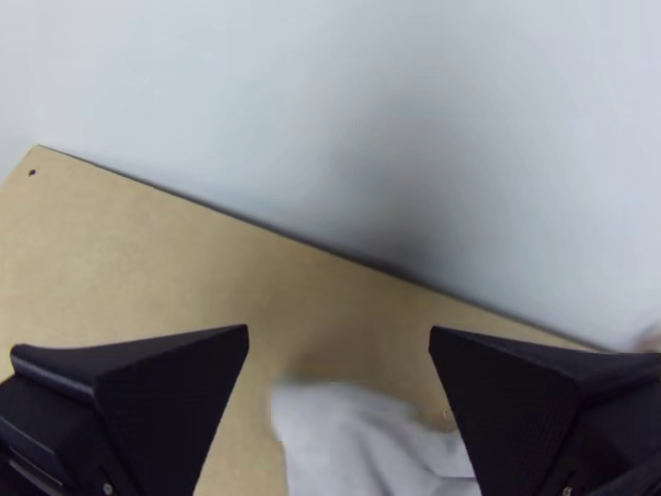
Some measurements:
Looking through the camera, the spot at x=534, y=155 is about 159 mm away.
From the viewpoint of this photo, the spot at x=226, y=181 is 206 mm away.
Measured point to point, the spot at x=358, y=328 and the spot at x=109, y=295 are 156 mm apart.
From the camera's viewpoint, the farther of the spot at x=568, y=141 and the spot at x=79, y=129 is the spot at x=79, y=129.
